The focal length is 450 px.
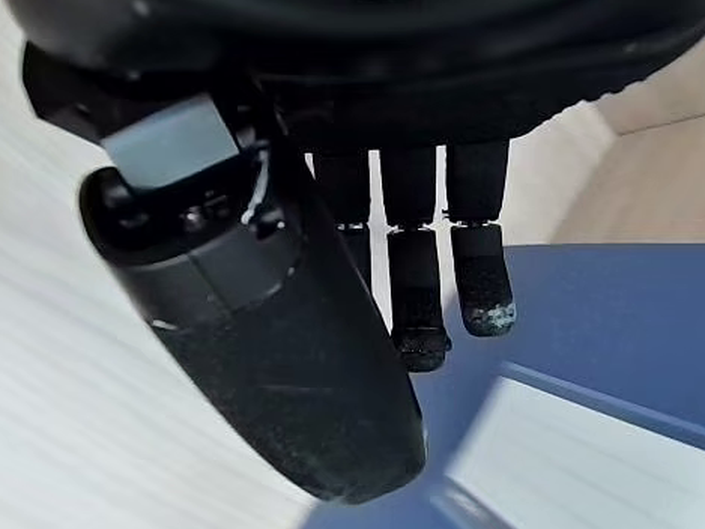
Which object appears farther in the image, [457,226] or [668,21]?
[457,226]

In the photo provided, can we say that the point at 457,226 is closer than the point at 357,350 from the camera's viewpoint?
No

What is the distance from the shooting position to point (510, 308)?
13.4 cm

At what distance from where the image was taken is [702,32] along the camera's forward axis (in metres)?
0.058

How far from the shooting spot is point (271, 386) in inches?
2.64

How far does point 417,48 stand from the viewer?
0.052 metres

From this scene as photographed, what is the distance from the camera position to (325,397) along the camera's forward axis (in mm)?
70

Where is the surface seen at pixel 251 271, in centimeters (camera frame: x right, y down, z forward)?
(-1.2, 0.1, 5.7)

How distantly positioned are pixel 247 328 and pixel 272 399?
0.047 ft

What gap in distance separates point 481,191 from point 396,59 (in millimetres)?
87

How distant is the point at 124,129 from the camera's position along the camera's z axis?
0.174 ft

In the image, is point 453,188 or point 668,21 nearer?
point 668,21

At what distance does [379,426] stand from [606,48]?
0.211ft

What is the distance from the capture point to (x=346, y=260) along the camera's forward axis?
0.221ft

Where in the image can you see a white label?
(606, 483)

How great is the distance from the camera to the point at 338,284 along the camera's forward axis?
0.214ft

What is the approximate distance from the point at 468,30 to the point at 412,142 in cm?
3.4

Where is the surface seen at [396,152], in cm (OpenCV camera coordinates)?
(1.2, -3.1, 12.5)
